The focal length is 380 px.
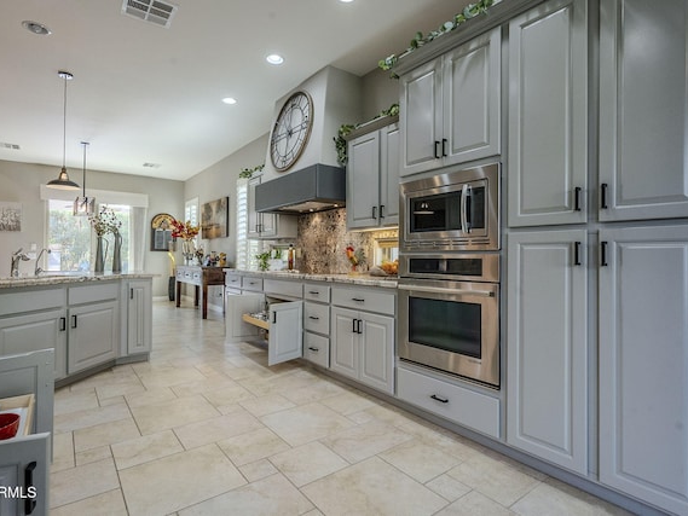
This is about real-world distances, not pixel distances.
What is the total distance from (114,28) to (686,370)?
4.21m

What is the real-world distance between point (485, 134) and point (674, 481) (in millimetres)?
1733

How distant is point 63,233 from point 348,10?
7550mm

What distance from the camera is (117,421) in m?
2.40

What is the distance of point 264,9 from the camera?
9.10 feet

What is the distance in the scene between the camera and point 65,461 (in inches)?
75.6

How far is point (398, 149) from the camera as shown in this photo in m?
2.87

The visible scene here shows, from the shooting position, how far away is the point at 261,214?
16.0ft

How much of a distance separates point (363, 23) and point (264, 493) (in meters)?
3.25

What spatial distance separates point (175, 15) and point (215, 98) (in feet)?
5.07

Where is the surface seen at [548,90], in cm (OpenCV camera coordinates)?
(99, -81, 184)

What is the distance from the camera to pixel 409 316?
2.50 meters

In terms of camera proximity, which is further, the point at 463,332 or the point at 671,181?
the point at 463,332

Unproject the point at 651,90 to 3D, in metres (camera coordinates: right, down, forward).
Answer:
(1.23, -0.67, 1.53)

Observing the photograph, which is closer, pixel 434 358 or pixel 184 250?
pixel 434 358

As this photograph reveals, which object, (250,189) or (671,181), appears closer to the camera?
(671,181)

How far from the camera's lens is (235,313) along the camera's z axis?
391 cm

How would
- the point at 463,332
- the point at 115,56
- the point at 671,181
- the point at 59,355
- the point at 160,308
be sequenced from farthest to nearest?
the point at 160,308 → the point at 115,56 → the point at 59,355 → the point at 463,332 → the point at 671,181

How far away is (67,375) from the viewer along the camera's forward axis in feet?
9.55

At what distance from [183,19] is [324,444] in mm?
3232

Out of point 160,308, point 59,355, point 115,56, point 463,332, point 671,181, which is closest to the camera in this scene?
point 671,181

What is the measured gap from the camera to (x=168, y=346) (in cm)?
439

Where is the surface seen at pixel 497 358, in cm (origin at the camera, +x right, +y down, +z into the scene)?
(82, 53, 202)
